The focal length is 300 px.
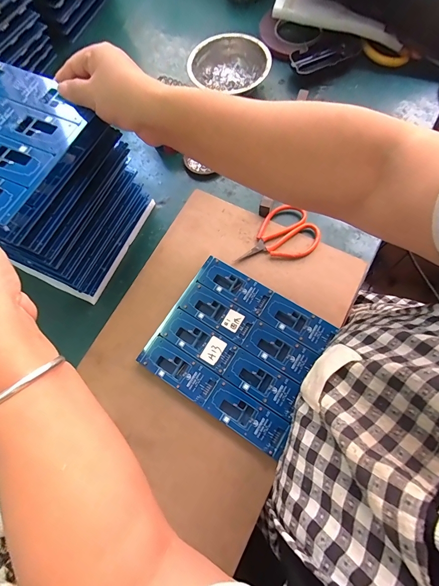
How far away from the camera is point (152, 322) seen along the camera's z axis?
389 millimetres

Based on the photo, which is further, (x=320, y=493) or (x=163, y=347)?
(x=163, y=347)

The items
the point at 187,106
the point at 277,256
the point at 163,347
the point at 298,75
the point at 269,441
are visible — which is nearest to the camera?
the point at 187,106

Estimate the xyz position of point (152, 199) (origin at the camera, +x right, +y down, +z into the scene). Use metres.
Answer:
(-0.096, -0.135, 0.440)

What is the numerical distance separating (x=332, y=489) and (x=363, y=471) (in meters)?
0.032

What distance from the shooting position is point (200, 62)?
0.489 meters

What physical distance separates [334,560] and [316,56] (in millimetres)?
619

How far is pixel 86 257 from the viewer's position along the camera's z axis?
37.0cm

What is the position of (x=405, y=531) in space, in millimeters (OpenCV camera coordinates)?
(92, 118, 150)

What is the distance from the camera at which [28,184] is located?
0.881ft

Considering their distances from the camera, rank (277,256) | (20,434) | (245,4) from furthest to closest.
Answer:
(245,4) > (277,256) > (20,434)

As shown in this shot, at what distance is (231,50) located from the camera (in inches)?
19.43

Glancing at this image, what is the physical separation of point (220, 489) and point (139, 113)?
38.1 centimetres

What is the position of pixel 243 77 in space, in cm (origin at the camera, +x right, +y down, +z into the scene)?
(4.0, -35.1, 49.6)

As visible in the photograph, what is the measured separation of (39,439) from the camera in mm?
187

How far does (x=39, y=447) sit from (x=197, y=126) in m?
0.267

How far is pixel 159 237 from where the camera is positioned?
1.416 feet

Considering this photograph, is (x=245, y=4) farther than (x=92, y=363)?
Yes

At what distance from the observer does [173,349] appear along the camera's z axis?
36.5 cm

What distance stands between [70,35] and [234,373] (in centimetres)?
66.3

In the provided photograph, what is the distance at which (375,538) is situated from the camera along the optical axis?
168 mm

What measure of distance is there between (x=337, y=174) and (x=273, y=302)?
0.168 m
